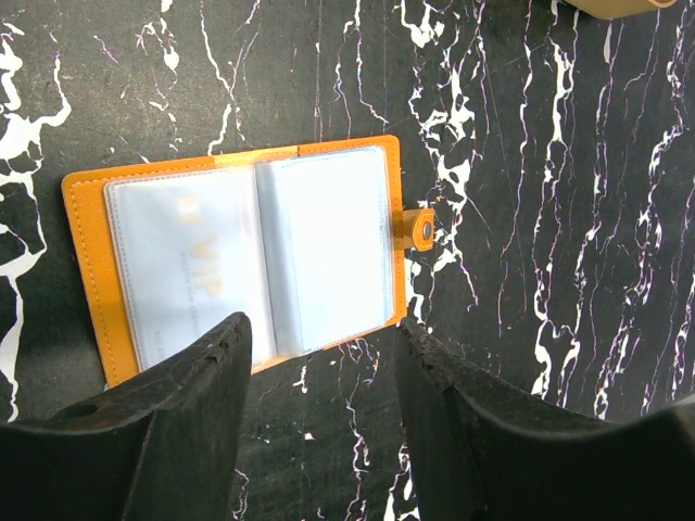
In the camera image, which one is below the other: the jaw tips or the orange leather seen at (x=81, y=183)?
the jaw tips
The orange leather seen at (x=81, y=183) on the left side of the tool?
yes
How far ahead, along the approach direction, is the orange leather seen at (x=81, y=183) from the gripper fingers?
roughly 47 mm
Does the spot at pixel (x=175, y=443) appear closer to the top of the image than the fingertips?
no
